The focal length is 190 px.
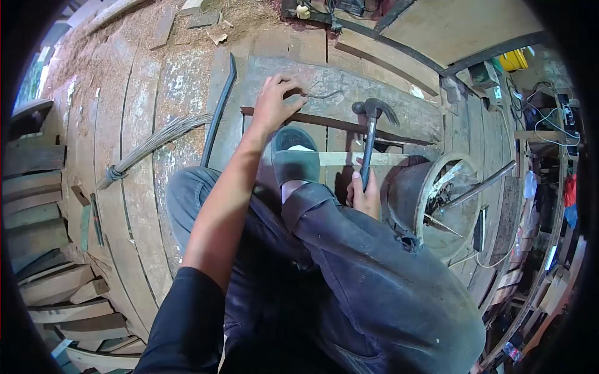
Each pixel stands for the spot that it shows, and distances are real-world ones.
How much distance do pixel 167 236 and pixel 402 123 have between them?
0.751m

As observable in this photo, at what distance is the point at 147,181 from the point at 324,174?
0.523m

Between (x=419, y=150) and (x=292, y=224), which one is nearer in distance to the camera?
(x=292, y=224)

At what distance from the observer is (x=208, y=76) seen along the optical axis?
1.368ft

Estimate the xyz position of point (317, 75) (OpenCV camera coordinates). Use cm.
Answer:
(4.7, -26.6, 38.1)

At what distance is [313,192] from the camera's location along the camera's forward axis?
0.380 metres

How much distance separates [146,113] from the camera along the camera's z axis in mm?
401

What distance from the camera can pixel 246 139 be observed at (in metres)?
0.313

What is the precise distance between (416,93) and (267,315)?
74.7 centimetres

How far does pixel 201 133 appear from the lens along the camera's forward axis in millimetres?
447

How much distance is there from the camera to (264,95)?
1.089 feet

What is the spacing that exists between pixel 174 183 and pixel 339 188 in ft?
1.324

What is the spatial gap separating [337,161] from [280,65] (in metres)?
0.279

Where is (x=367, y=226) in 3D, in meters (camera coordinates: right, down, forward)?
(0.101, 0.051, 0.259)

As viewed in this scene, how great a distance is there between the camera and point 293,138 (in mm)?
428

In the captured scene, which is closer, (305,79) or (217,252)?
(217,252)

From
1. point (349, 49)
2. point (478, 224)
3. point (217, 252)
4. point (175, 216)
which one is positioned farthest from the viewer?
point (478, 224)

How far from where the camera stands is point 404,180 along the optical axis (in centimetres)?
45.5

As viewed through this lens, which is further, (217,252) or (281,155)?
(281,155)

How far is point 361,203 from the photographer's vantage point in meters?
0.372

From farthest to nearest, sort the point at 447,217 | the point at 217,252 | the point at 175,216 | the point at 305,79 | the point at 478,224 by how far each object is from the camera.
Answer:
1. the point at 478,224
2. the point at 447,217
3. the point at 305,79
4. the point at 175,216
5. the point at 217,252

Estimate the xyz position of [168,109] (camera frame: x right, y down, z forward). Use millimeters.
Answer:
(-363, -231, 416)

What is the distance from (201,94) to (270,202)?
0.357m
